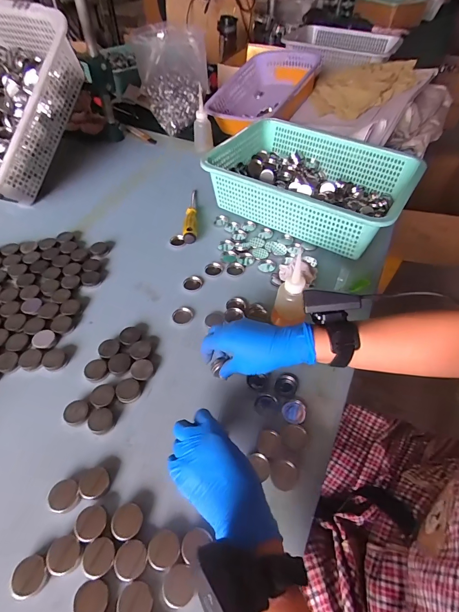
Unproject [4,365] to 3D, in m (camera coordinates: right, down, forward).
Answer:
(-0.339, 0.090, 0.492)

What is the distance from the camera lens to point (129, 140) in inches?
40.01

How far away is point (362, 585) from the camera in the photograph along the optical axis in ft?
1.23

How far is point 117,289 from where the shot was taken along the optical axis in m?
0.60

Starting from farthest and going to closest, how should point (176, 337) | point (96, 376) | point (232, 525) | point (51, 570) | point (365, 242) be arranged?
point (365, 242), point (176, 337), point (96, 376), point (51, 570), point (232, 525)

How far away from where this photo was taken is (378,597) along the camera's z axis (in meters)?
0.35

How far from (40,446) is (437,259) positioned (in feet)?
4.42

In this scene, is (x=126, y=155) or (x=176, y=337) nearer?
(x=176, y=337)

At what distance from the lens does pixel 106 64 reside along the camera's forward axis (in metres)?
0.87

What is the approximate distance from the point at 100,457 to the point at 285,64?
4.142 feet

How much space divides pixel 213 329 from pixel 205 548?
25.6 centimetres

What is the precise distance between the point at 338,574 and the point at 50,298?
1.919 ft

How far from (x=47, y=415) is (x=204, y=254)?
1.297ft

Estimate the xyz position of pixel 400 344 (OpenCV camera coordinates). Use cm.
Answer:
(19.8, 4.5, 37.6)

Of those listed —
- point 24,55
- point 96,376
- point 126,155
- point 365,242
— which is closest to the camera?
point 96,376

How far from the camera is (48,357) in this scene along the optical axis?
501 mm

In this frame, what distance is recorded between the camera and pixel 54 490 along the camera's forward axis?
15.01 inches

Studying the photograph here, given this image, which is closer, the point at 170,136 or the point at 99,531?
the point at 99,531

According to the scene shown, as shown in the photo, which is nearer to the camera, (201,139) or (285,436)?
(285,436)

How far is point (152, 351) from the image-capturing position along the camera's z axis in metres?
0.51

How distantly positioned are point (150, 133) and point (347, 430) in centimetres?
101.9

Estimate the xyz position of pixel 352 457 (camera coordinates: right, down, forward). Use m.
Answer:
(0.176, 0.218, 0.467)

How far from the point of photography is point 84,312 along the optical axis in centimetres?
56.9
